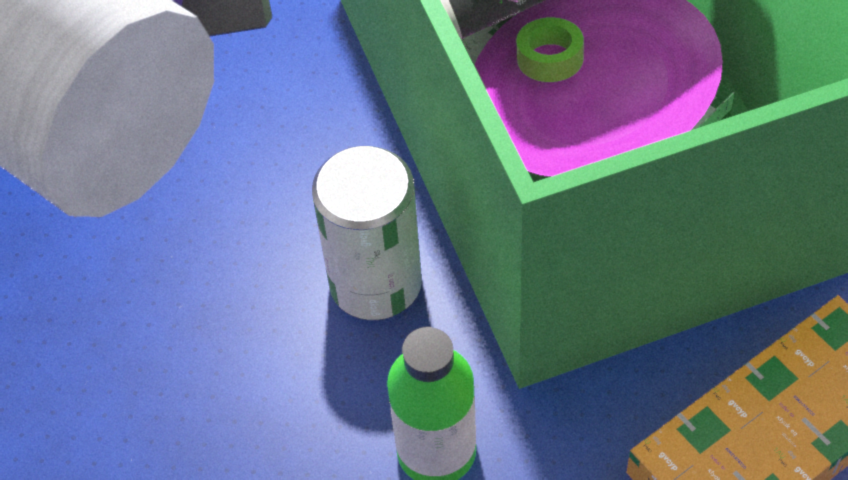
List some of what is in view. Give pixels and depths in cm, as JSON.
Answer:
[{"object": "plate", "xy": [615, 84], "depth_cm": 109.1}]

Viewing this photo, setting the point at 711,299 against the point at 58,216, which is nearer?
the point at 711,299

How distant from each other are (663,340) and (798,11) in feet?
0.78

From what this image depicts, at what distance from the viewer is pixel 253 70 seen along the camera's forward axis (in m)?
1.19

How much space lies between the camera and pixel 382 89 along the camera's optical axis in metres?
1.17

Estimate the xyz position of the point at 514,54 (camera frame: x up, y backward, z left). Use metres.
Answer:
(0.138, -1.126, -0.067)

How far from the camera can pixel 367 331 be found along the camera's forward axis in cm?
105.2

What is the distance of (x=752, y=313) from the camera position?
3.433 feet

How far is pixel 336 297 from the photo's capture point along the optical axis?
1.05 m

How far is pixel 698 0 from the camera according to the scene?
1164 mm

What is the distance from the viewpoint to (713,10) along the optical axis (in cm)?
114.2

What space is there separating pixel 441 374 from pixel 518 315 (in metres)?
0.08

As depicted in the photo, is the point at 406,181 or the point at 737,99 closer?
the point at 406,181

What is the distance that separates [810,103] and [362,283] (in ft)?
1.04

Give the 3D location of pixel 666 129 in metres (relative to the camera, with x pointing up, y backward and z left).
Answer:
(0.076, -1.042, -0.167)

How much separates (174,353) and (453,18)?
305 millimetres

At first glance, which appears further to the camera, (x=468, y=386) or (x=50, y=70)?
(x=468, y=386)

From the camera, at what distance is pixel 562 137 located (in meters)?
1.08
